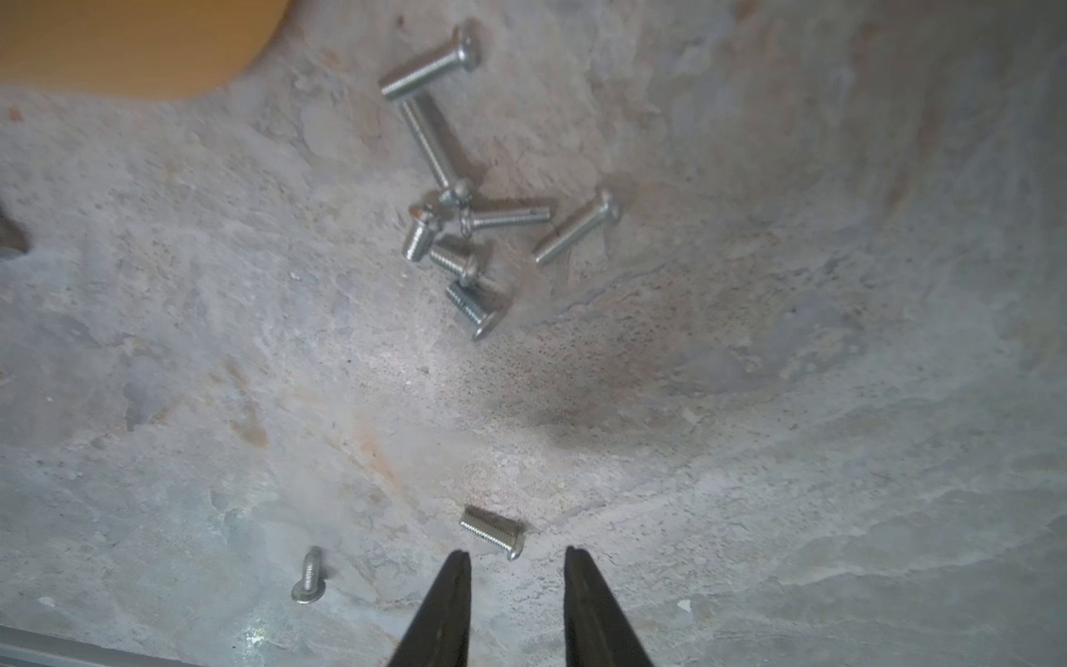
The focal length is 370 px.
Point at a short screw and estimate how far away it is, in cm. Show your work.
Position in the image: (505, 536)
Edges: (465, 508), (522, 548)
Size in the image = √((522 − 465)² + (548 − 508)²) = 70 px
Real size ≈ 2.4 cm
Depth = focal length × real size / size in the image = 370 × 2.4 / 70 = 12.7 cm
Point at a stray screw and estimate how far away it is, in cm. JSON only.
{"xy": [309, 589], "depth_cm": 14.6}
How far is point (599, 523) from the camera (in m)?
0.135
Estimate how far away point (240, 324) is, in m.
0.115
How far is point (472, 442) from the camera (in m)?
0.125
